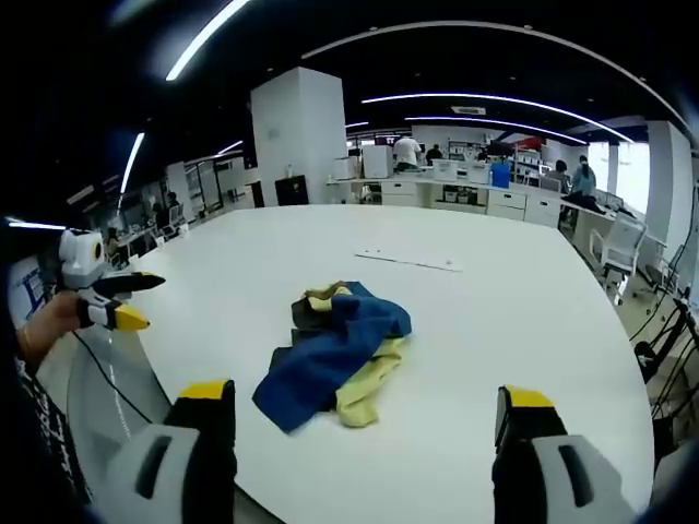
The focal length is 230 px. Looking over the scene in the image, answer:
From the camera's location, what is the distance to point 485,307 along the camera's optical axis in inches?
15.53

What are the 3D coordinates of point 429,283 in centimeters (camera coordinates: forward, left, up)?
(48.8, -14.9, -0.9)

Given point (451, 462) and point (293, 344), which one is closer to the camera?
point (451, 462)

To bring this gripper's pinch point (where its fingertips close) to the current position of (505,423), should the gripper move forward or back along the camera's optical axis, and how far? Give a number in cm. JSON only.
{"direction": "back", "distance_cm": 6.3}

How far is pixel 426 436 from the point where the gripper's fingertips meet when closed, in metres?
0.16

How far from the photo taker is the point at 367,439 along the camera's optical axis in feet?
0.70

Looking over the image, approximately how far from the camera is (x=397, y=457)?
0.19 meters

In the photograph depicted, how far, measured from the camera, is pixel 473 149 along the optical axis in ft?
17.04

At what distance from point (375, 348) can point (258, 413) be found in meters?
0.18

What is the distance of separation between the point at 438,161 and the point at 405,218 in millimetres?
1573

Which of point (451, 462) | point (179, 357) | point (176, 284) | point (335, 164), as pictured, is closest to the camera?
point (451, 462)

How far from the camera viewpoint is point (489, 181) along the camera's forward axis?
2.00 metres

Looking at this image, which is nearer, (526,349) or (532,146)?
(526,349)

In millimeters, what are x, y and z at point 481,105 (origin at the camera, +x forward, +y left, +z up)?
(3968, -3003, 4374)

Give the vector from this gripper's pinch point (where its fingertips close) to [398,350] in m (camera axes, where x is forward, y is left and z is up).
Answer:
(0.199, -0.043, -0.051)

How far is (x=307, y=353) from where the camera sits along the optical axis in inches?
10.98

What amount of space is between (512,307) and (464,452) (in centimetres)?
30.5

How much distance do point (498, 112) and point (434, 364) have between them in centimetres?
679.9

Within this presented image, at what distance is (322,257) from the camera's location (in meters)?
0.66

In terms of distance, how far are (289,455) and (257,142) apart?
12.094ft

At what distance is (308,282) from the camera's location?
535 millimetres

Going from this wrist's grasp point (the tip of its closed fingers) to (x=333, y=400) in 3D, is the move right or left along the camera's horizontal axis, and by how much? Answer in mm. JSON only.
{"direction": "left", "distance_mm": 46}

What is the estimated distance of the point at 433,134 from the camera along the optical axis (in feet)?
18.08

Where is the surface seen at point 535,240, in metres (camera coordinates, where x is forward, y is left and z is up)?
(0.668, -0.645, 0.143)

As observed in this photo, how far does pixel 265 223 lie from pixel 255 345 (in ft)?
3.10

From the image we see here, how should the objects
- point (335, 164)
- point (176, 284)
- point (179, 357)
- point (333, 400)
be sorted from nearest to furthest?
point (333, 400) → point (179, 357) → point (176, 284) → point (335, 164)

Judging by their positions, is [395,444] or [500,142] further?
[500,142]
